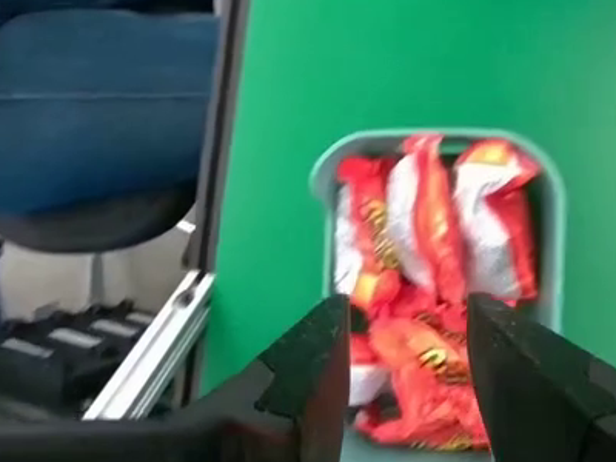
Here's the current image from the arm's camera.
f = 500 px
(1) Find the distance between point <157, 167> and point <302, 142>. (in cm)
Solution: Roughly 29.5 cm.
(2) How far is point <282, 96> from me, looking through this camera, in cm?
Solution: About 28.9 cm.
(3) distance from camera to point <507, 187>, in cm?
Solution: 18.5 cm.
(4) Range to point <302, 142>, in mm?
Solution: 284 mm.
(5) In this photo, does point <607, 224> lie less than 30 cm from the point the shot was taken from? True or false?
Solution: True
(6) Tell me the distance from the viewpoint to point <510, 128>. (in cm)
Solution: Around 23.8 cm.
